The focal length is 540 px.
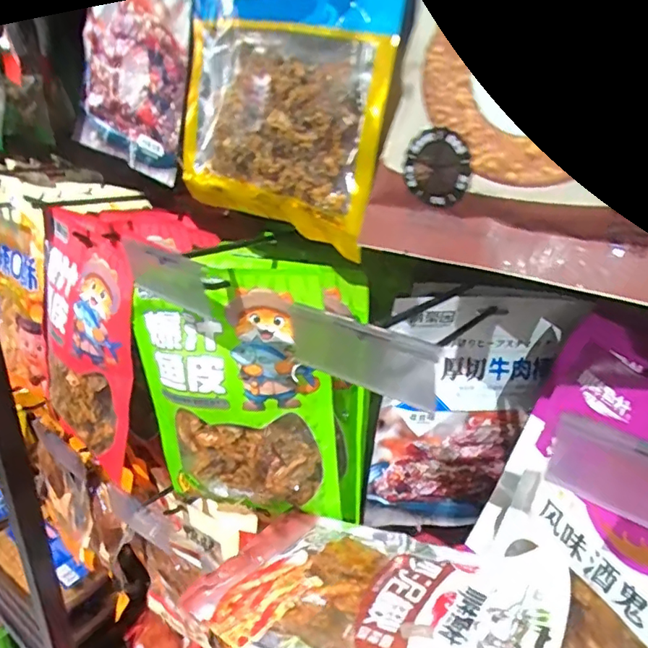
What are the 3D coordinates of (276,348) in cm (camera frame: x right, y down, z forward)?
(-4.2, 2.1, 47.3)

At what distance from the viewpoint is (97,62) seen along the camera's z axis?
0.476 metres

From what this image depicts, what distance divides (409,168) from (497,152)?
2.10 inches

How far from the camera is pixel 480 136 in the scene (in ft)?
0.922

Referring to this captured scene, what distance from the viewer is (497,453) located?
1.748ft

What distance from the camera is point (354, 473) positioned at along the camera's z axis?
540 millimetres

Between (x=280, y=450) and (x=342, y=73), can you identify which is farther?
(x=280, y=450)

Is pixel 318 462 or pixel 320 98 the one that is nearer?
pixel 320 98

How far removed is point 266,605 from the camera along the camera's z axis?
0.395 metres

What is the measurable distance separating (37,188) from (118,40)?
313 mm

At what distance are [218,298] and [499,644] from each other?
0.322m

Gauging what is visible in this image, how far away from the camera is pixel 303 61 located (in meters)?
0.360

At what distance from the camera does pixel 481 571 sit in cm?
41.3

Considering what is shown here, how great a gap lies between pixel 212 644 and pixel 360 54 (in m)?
0.721

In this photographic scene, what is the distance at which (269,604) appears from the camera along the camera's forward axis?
39.3cm

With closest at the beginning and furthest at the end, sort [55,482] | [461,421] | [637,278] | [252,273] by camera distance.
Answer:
1. [637,278]
2. [252,273]
3. [461,421]
4. [55,482]

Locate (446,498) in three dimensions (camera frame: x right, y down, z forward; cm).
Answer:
(12.6, 18.0, 55.6)

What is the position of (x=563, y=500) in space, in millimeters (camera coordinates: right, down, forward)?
(173, 127, 389)

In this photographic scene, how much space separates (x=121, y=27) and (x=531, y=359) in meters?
0.461

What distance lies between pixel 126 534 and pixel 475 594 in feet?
1.657

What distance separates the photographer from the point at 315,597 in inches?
15.61

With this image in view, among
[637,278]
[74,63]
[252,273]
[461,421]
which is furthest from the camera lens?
[74,63]

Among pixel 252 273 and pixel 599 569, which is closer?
pixel 599 569
